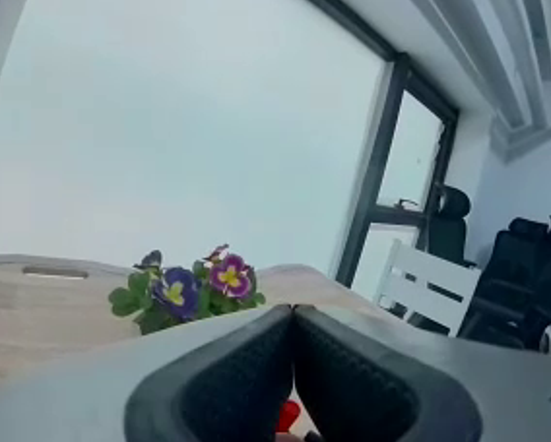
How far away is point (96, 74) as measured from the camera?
0.680m

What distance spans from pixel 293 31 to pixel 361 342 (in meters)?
1.190

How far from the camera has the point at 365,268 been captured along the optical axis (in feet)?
5.709

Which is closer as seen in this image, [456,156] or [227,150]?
[227,150]

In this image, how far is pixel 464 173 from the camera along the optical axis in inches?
73.88

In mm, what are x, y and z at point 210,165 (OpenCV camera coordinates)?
(-227, -188, 987)

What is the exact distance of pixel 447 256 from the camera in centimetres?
136.7

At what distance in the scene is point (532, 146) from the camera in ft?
7.093

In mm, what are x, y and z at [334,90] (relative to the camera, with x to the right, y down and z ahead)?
(268, -585, 1205)

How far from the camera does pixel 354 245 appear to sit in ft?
4.935

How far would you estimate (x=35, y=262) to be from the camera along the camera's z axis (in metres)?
0.473

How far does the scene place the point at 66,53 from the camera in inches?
24.17

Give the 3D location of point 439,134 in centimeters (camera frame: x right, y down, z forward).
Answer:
(120.1, -59.8, 188.7)

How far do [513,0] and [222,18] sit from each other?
1253 millimetres

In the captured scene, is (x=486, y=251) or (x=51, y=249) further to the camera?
(x=486, y=251)

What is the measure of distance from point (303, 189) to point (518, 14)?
52.03 inches

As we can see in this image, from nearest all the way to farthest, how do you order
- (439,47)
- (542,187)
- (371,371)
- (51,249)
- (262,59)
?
(371,371)
(51,249)
(262,59)
(439,47)
(542,187)

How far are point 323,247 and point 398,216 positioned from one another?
605 millimetres

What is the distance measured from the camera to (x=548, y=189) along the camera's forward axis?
207.5 cm

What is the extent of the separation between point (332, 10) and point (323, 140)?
573 millimetres

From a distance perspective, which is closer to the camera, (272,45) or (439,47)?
(272,45)

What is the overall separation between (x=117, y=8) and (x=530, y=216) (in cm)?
326.4

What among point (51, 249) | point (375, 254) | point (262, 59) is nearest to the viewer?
point (51, 249)
